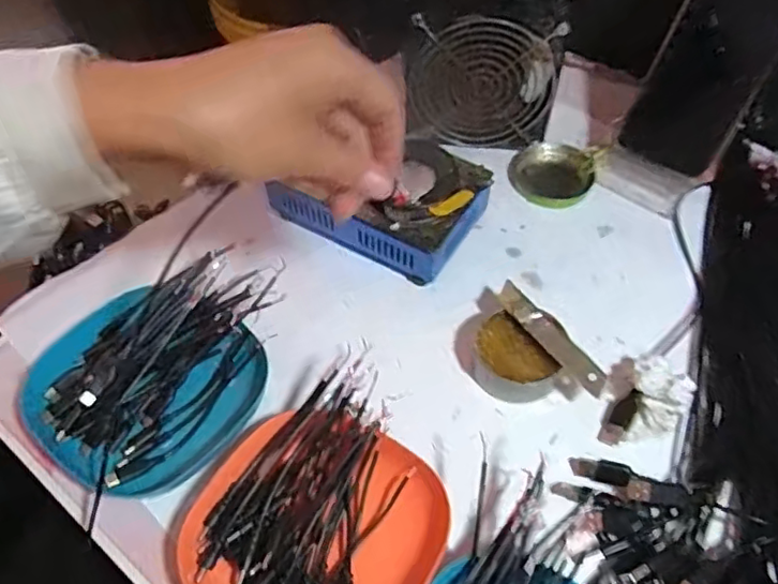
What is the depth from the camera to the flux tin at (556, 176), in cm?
54.5
